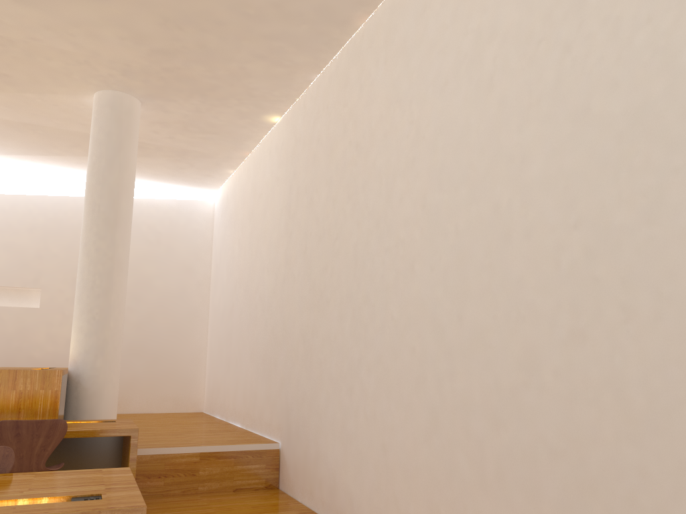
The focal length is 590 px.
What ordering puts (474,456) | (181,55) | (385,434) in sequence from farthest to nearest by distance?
(181,55), (385,434), (474,456)

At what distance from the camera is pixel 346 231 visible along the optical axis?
4.19 metres

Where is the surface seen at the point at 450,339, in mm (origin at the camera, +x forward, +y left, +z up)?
(2877, -521, -401)

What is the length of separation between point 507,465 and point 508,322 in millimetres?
579

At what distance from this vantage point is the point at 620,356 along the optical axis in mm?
1954

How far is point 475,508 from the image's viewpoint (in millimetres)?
2588

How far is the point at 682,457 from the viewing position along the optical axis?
5.66 ft

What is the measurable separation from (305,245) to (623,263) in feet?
10.7

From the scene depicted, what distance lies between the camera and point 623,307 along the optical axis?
196cm

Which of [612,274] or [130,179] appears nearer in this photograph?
[612,274]

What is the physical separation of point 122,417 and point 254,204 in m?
3.27

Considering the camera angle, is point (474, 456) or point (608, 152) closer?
point (608, 152)

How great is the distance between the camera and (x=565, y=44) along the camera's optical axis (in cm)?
232

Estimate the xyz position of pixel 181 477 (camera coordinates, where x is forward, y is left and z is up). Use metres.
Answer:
(4.79, 1.30, -1.78)

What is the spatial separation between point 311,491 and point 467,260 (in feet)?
8.12

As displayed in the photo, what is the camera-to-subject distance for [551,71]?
2.37 metres

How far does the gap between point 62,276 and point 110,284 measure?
329cm

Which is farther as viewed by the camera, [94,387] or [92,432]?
[94,387]

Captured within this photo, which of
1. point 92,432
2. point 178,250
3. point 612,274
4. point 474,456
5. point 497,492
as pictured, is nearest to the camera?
point 612,274

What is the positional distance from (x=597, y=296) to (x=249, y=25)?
330 centimetres

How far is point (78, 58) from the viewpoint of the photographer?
5.00 m

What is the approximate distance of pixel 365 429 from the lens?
12.0ft

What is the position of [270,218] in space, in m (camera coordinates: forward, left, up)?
(6.04, 0.73, 0.39)
